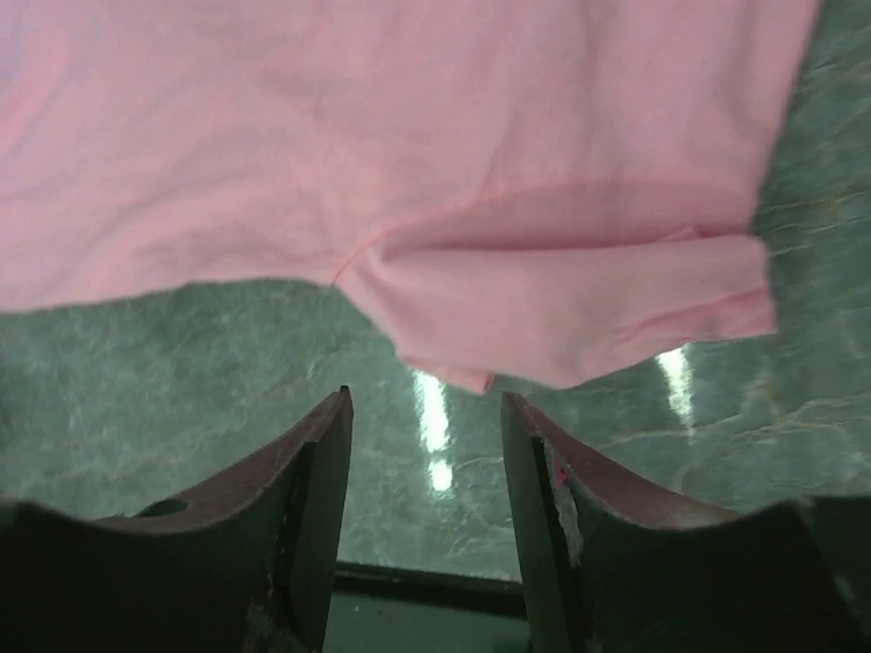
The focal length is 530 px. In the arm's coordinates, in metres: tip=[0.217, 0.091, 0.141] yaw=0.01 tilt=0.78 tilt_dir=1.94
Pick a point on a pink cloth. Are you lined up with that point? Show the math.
Pink cloth: pixel (521, 177)
Spot straight below the gripper: (509, 337)
Error right in the image ≈ 0.004 m
Error up in the image ≈ 0.076 m
Image right, in the arm's axes = (cos(yaw), sin(yaw)) = (cos(0.01), sin(0.01)) = (1.000, 0.010)
Image up, in the arm's axes = (-sin(yaw), cos(yaw)) = (-0.010, 1.000)
Move = error right × image right + error up × image up = 0.004 × (1.000, 0.010) + 0.076 × (-0.010, 1.000) = (0.003, 0.076) m
Goal = tip + move = (0.217, 0.091) + (0.003, 0.076) = (0.220, 0.167) m
Length of the move = √(0.003² + 0.076²) = 0.076 m
Lined up (within 0.02 m)? 0.076 ≥ 0.02, so no
